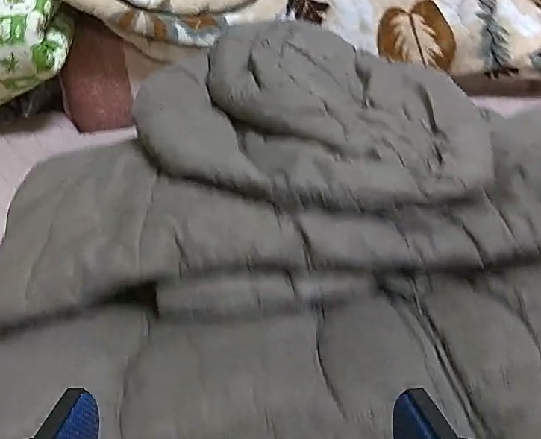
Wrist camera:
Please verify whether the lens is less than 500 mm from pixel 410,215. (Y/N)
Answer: Y.
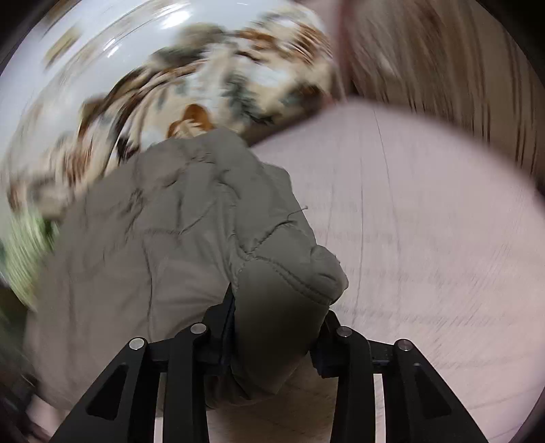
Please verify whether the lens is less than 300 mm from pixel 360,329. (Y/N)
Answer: Y.
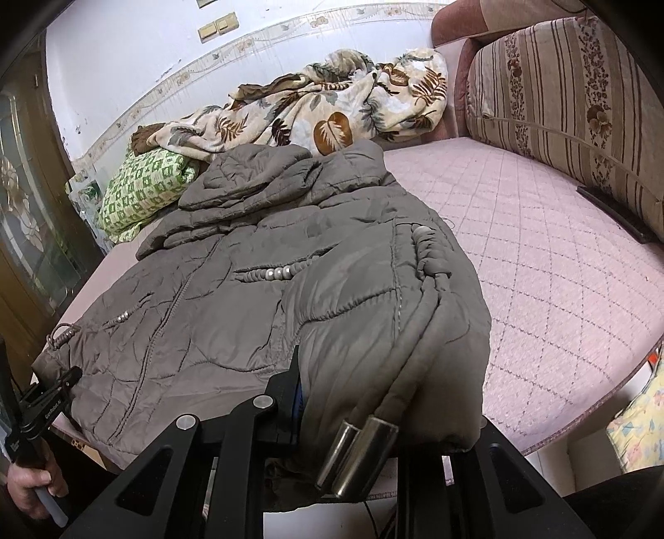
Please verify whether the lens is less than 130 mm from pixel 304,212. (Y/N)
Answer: N.
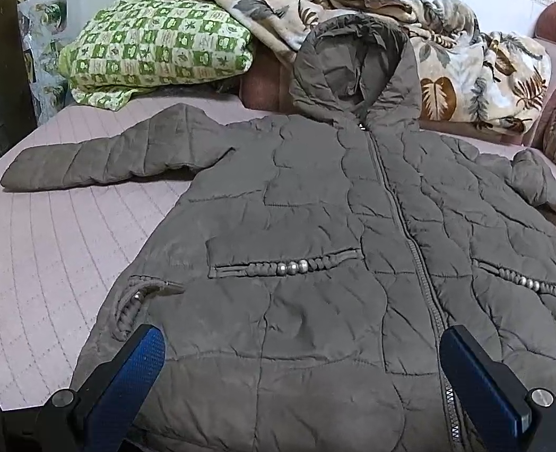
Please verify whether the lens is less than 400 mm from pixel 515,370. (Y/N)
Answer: Y.
